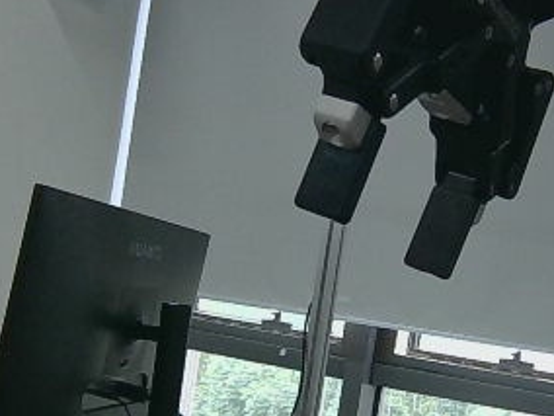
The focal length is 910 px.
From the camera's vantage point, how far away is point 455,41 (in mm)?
318

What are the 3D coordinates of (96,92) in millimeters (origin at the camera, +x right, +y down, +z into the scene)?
(-533, -338, 2802)

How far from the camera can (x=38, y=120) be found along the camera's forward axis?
2.56 meters

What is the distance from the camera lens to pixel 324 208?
1.021 feet

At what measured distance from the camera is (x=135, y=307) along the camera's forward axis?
125.4 centimetres

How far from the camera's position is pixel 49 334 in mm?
1059

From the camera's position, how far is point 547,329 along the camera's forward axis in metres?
2.39

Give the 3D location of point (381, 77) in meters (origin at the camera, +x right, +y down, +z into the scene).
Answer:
(0.034, -0.042, 0.295)

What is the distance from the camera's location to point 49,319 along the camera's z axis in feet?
3.46

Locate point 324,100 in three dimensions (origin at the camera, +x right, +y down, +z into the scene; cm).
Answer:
(1.6, -3.5, 30.3)

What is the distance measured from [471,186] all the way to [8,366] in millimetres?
732

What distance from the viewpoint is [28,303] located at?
1.01 meters

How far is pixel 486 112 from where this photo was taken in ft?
1.17
